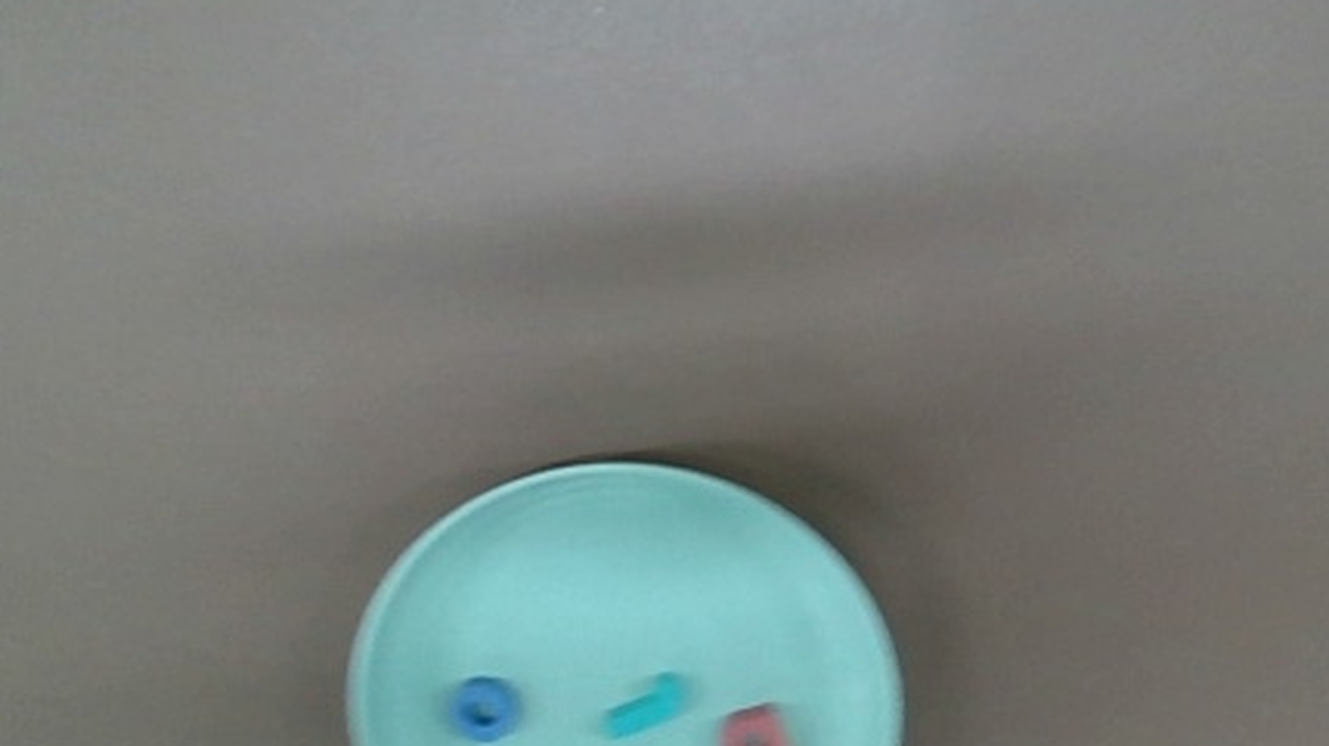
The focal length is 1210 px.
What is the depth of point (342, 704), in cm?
46.3
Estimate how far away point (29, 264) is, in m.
0.423
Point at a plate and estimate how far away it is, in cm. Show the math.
Pixel: (624, 694)
Opposite edges: (348, 707), (899, 707)
Apparent size = 899 - 348 = 551 px
True size: about 19.9 cm
Distance from the camera = focal length * true size / apparent size = 1210 * 19.9 / 551 = 43.7 cm
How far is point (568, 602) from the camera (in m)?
0.446
